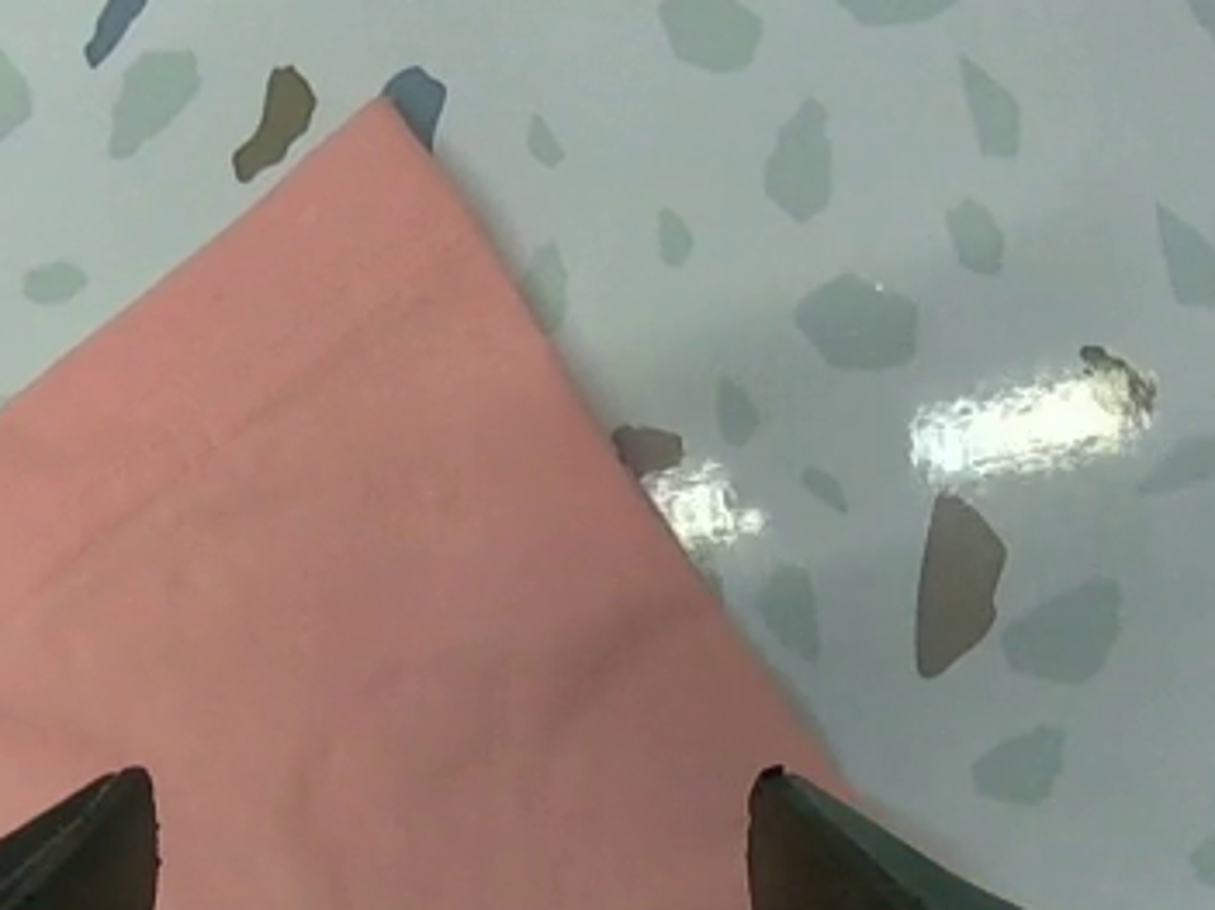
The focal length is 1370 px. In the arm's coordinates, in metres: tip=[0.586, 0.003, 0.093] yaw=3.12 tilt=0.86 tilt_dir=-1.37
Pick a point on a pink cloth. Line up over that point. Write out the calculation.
Pink cloth: pixel (306, 551)
Going straight down, the gripper lands at: (565, 735)
Error right in the picture ≈ -0.043 m
Error up in the picture ≈ 0.030 m
Picture right, in the arm's axes = (cos(yaw), sin(yaw)) = (cos(3.12), sin(3.12)) = (-1.000, 0.022)
Picture up, in the arm's axes = (-sin(yaw), cos(yaw)) = (-0.022, -1.000)
Move = error right × picture right + error up × picture up = -0.043 × (-1.000, 0.022) + 0.030 × (-0.022, -1.000) = (0.042, -0.031) m
Target = tip + move = (0.586, 0.003) + (0.042, -0.031) = (0.628, -0.028) m
Length of the move = √(0.042² + (-0.031)²) = 0.052 m
Lined up to begin with (within 0.02 m)? 0.052 ≥ 0.02, so no
